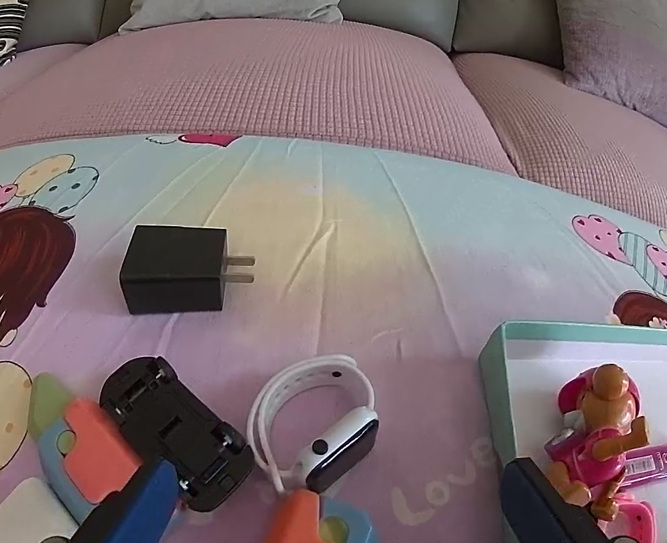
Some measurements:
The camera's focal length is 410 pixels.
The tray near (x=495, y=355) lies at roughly 17 centimetres from the camera.
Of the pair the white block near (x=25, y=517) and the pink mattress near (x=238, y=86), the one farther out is the pink mattress.
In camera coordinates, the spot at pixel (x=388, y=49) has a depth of 58 centimetres.
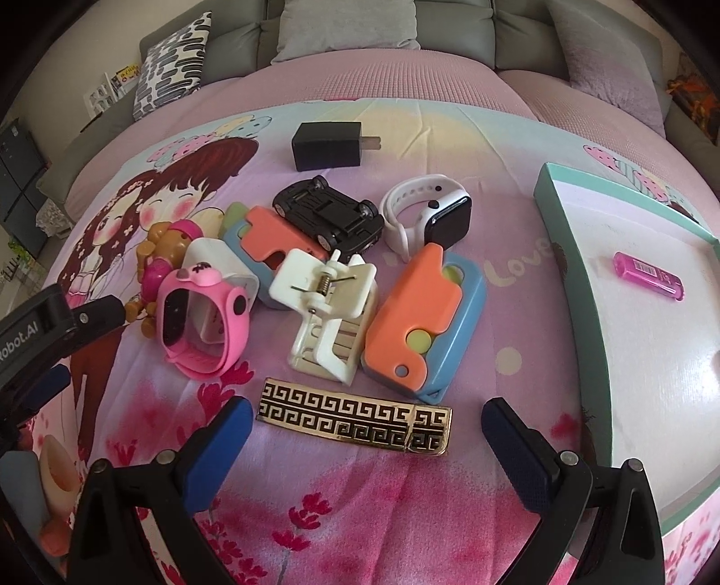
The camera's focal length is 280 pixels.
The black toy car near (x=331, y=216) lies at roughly 14 centimetres from the camera.
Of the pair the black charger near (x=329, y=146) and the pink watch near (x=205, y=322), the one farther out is the black charger.
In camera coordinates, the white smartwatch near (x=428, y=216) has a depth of 12 centimetres.
